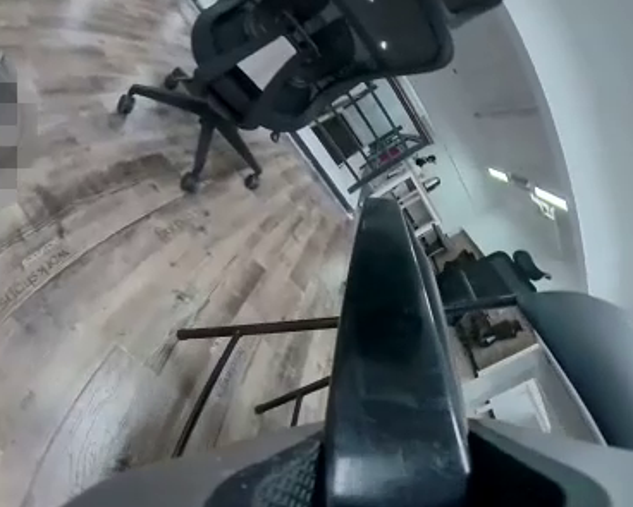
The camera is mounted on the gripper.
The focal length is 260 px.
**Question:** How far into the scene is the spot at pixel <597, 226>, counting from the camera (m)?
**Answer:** Roughly 1.880 m.

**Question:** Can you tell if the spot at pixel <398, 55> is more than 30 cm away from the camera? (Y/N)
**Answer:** Y.

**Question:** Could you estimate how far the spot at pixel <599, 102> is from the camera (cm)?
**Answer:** Roughly 142.8 cm.

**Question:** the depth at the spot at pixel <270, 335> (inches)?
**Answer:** Roughly 34.9 in.

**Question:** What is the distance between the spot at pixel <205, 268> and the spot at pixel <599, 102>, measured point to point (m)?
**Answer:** Roughly 3.397 m.

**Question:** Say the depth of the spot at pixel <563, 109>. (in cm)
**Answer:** Roughly 161.2 cm.

